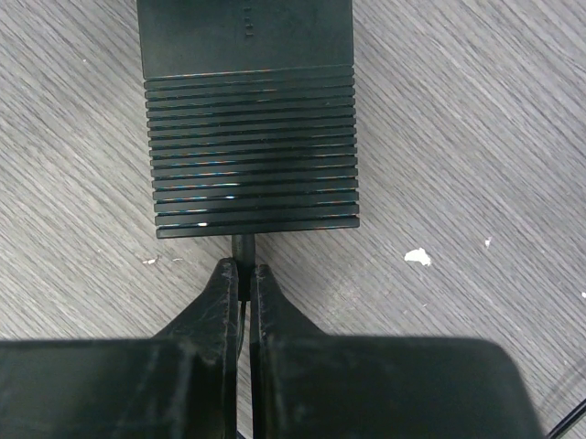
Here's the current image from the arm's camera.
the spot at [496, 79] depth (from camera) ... 15.4 cm
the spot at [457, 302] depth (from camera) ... 16.2 cm
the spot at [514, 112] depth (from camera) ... 15.6 cm
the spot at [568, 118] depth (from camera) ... 15.8 cm
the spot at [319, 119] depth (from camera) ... 12.2 cm
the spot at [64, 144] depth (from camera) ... 14.2 cm
